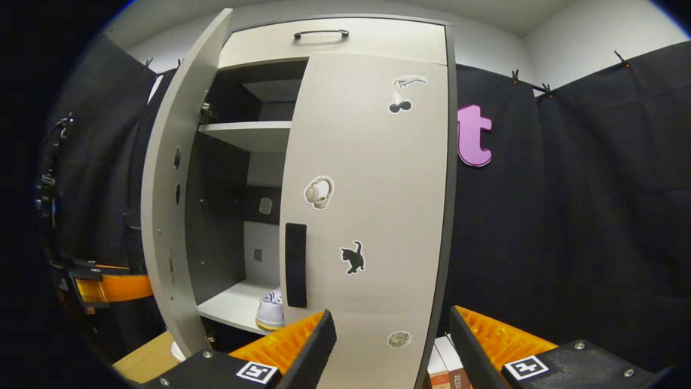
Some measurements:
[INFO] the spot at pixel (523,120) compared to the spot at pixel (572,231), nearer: spot at pixel (572,231)
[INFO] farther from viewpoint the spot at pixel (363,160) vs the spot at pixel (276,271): spot at pixel (276,271)
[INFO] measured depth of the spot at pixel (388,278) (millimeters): 367
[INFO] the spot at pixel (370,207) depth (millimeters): 372
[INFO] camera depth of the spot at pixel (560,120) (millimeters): 702
